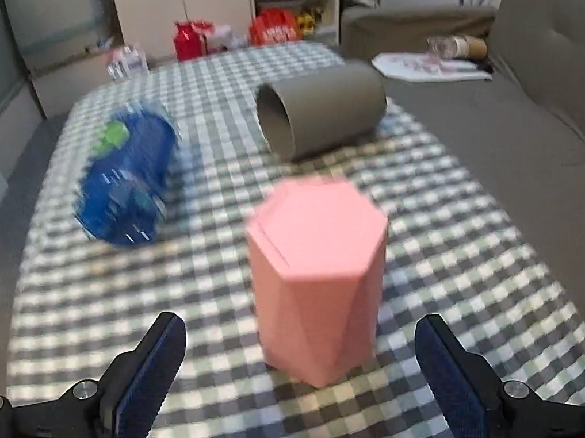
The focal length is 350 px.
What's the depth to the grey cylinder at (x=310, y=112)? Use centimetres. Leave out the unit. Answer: 26.4
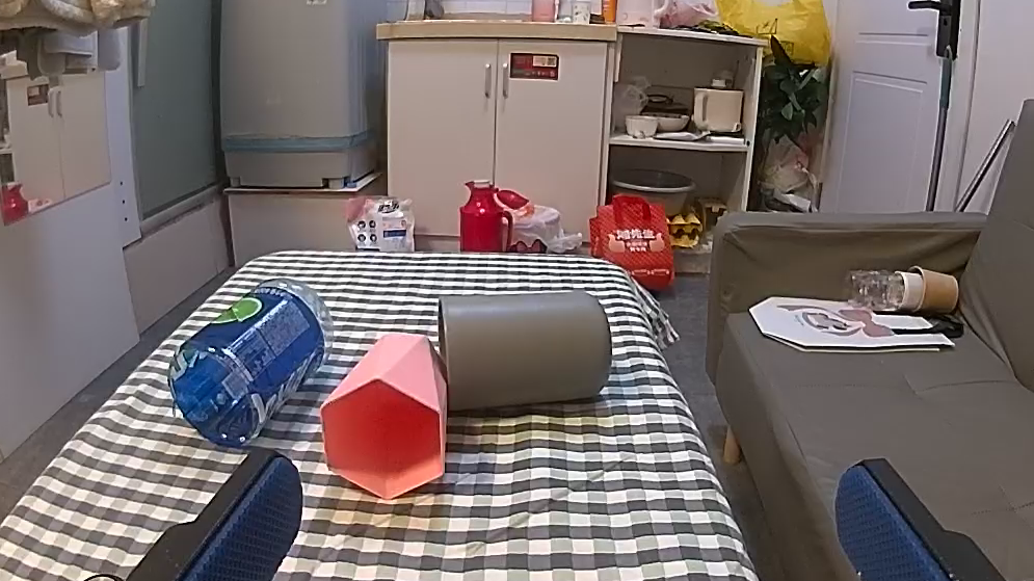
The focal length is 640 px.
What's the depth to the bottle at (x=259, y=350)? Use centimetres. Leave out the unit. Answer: 33.4
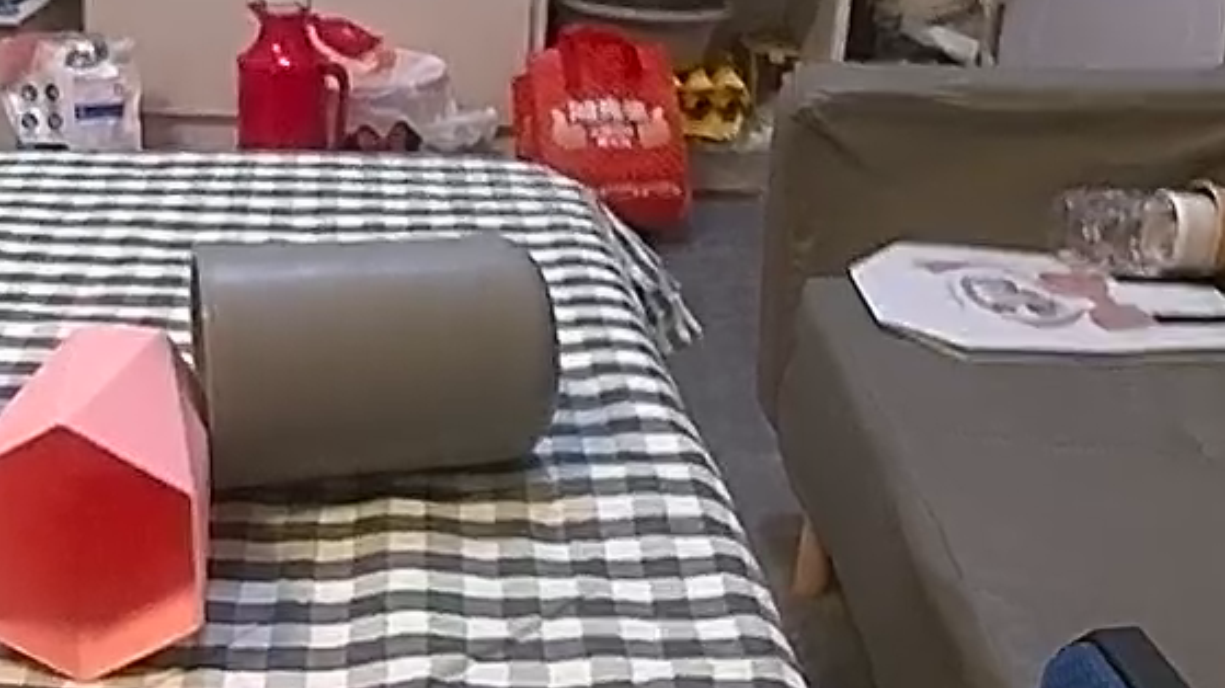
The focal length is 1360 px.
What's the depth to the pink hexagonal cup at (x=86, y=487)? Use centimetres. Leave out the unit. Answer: 29.5
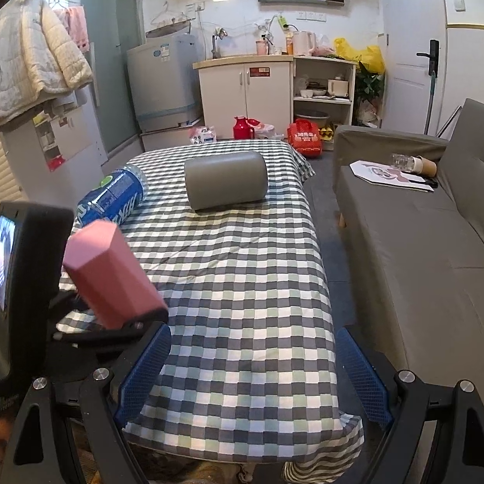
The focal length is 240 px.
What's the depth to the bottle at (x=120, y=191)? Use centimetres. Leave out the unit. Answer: 28.2
